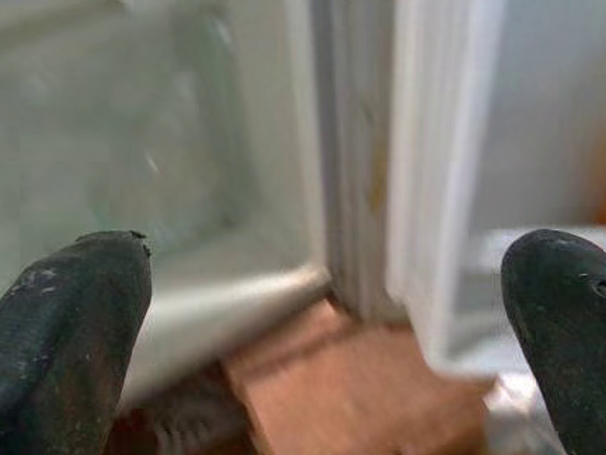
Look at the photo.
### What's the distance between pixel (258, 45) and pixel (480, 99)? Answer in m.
0.188

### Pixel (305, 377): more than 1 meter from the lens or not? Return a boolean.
False

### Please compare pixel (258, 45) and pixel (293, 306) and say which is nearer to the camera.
pixel (258, 45)

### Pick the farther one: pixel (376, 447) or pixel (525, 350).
pixel (376, 447)

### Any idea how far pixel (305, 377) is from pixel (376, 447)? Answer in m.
0.078

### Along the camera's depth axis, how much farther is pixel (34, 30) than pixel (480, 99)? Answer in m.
0.102

